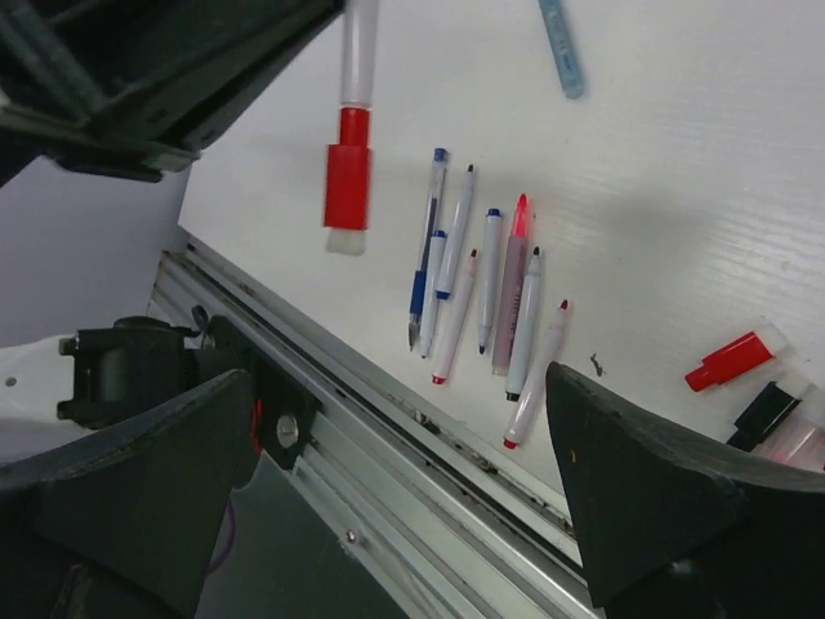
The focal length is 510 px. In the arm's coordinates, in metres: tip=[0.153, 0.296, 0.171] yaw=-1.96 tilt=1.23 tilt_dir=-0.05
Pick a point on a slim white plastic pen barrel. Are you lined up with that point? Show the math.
Slim white plastic pen barrel: at (520, 424)
Where the gripper would land if lowered straight down: (610, 395)
Error right in the picture ~ -0.052 m
Error up in the picture ~ -0.014 m
Picture right, in the arm's axes = (cos(yaw), sin(yaw)) = (cos(-1.96), sin(-1.96)) = (-0.379, -0.925)
Picture up, in the arm's axes = (-sin(yaw), cos(yaw)) = (0.925, -0.379)
Move = error right * picture right + error up * picture up = -0.052 * (-0.379, -0.925) + (-0.014) * (0.925, -0.379) = (0.007, 0.053) m
Goal = tip + move = (0.153, 0.296) + (0.007, 0.053) = (0.160, 0.349) m
Distance to move = sqrt(0.007**2 + 0.053**2) = 0.053 m
Lined up (within 0.02 m)? 0.053 >= 0.02, so no
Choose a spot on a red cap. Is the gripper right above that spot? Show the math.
Red cap: at (348, 157)
Where the gripper would land if lowered straight down: (610, 395)
Error right in the picture ~ 0.007 m (measured parallel to the ground, though from here the point appears left of the landing spot)
Error up in the picture ~ 0.058 m
Picture right, in the arm's axes = (cos(yaw), sin(yaw)) = (cos(-1.96), sin(-1.96)) = (-0.379, -0.925)
Picture up, in the arm's axes = (-sin(yaw), cos(yaw)) = (0.925, -0.379)
Move = error right * picture right + error up * picture up = 0.007 * (-0.379, -0.925) + 0.058 * (0.925, -0.379) = (0.051, -0.028) m
Goal = tip + move = (0.153, 0.296) + (0.051, -0.028) = (0.204, 0.268) m
Distance to move = sqrt(0.051**2 + (-0.028)**2) = 0.058 m
Lined up (within 0.02 m)? 0.058 >= 0.02, so no
